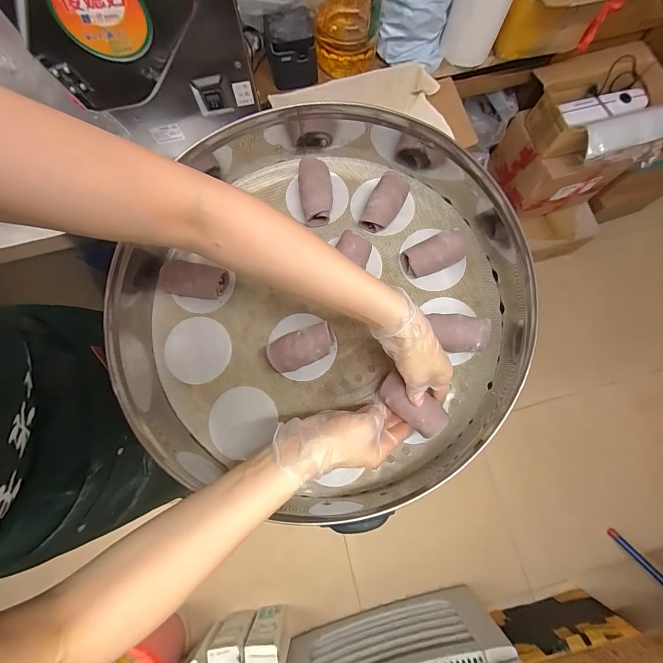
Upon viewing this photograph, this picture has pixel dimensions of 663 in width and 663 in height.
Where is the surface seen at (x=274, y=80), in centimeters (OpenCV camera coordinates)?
(-15.5, -67.9, 89.2)

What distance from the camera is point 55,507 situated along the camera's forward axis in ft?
1.199

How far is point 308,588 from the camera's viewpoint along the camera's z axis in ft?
3.881

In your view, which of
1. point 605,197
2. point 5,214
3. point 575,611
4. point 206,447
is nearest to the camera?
point 5,214

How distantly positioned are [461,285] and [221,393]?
38.4 centimetres

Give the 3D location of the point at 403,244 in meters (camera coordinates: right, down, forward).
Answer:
(0.107, -0.130, 0.493)

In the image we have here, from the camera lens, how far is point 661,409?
1.265 m

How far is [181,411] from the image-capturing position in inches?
18.36

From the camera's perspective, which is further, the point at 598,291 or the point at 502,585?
the point at 598,291

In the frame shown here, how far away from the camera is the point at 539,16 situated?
77.4cm

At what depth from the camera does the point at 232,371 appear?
1.554ft

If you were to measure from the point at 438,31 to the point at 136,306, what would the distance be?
3.176 feet

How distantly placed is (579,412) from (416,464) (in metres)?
1.212

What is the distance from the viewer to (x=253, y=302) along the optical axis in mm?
495

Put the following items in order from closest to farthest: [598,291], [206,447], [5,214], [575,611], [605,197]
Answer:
[5,214] → [206,447] → [575,611] → [605,197] → [598,291]

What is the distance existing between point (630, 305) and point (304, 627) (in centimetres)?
175.7

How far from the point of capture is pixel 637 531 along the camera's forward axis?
46.02 inches

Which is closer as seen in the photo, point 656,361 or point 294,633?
point 294,633

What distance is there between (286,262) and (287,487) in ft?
0.660

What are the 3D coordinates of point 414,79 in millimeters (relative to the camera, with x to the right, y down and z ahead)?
(216, -654, 855)

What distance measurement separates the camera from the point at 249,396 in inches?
18.45

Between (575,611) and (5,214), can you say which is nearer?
(5,214)

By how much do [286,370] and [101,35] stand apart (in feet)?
1.566
